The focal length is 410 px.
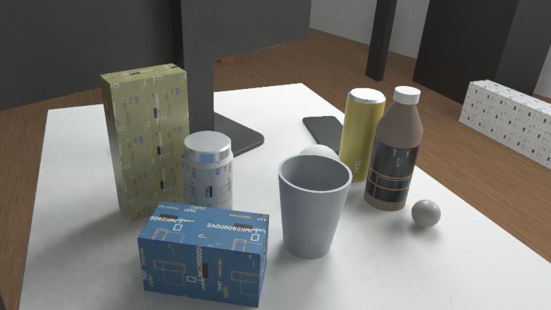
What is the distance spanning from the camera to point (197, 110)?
0.650 meters

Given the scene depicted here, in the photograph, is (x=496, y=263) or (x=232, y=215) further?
(x=496, y=263)

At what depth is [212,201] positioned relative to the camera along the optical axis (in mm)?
490

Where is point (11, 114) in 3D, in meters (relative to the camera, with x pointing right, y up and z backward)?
(-1.462, 0.221, -2.206)

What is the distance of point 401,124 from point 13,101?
465 mm

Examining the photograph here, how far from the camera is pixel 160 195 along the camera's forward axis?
529mm

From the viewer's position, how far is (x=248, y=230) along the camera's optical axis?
0.410 m

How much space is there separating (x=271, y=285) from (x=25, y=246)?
1.231 meters

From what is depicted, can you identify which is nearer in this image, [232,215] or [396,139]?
[232,215]

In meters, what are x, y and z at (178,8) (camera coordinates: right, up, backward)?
(-0.134, 0.203, -0.561)

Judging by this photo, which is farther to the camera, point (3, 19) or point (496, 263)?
point (496, 263)

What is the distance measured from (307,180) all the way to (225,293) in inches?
6.51

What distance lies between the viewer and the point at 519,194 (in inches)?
70.42

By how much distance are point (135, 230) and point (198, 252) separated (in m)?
0.154

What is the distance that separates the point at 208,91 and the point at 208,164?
0.710ft

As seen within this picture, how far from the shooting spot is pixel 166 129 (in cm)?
49.3

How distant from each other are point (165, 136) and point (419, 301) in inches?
13.26

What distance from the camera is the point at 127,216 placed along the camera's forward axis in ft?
1.687

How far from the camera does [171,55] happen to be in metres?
0.606

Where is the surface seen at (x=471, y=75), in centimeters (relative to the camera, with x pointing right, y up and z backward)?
(119.7, 48.6, -256.4)

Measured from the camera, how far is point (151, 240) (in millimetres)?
390
